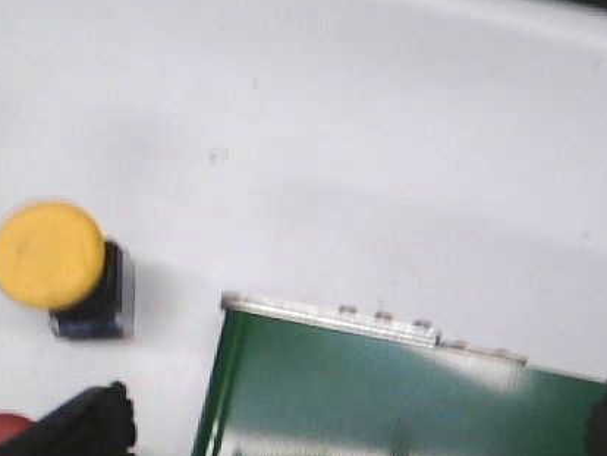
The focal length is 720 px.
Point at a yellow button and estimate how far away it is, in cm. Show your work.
Location: (47, 260)
Opposite edges: (48, 203), (48, 308)
Size in pixels = 308 − 203 = 105 px
Actual size ≈ 3.7 cm
Depth = focal length × actual size ÷ size in pixels = 720 × 3.7 ÷ 105 = 25.4 cm
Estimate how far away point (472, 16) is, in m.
0.374
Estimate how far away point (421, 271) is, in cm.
33.6
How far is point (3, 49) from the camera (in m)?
0.348
